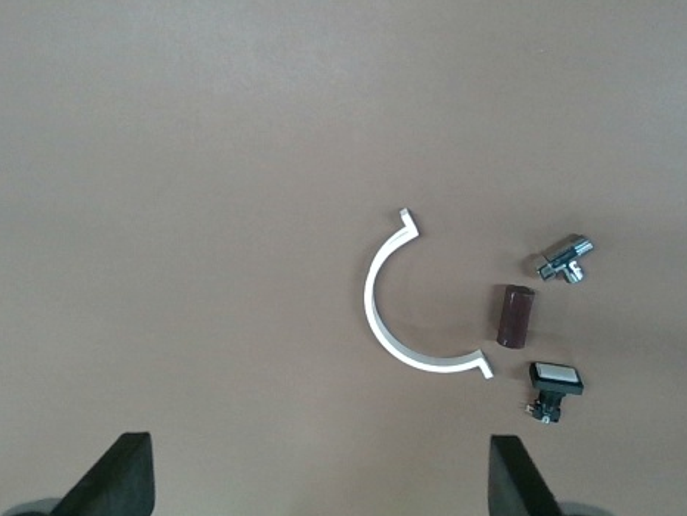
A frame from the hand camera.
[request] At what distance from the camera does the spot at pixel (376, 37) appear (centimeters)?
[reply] About 56.1 cm.
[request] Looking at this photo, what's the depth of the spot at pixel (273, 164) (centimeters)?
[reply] About 60.4 cm.
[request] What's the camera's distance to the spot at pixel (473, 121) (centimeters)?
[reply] About 56.7 cm.
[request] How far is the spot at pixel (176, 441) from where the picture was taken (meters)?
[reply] About 0.701 m.
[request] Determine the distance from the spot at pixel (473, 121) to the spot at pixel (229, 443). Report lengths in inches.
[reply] About 18.3 in.
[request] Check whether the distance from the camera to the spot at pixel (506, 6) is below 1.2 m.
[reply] Yep.
